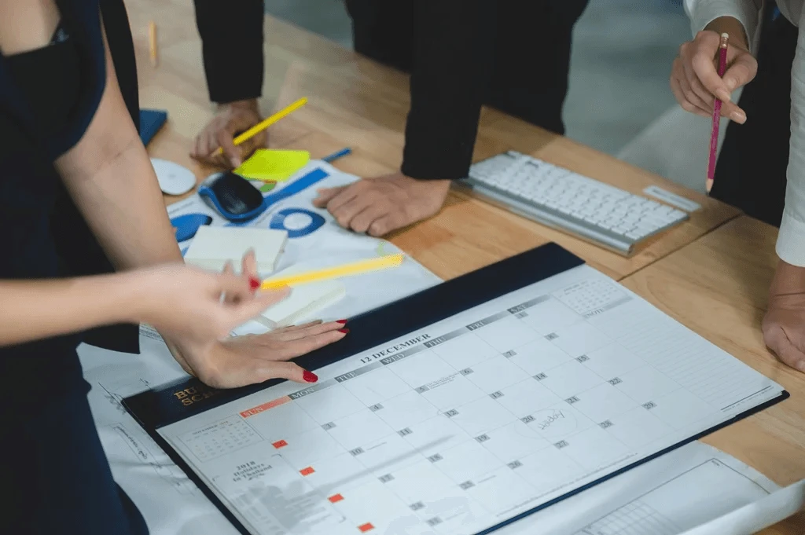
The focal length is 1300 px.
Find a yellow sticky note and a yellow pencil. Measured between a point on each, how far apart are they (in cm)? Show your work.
Yellow sticky note: at (273, 164), depth ≈ 152.5 cm
Yellow pencil: at (334, 272), depth ≈ 120.3 cm
Gap in the image plane ≈ 15.3 cm
Depth gap = 152.5 − 120.3 = 32.2 cm
Distance = √(gap in the image plane² + depth gap²) = √(15.3² + 32.2²) = 35.7 cm
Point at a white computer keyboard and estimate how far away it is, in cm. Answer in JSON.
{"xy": [570, 200], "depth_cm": 143.8}
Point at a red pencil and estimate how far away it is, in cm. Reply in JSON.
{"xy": [715, 114], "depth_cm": 128.0}
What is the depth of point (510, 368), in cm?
121.2
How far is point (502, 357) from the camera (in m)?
1.22
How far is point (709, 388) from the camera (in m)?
1.20
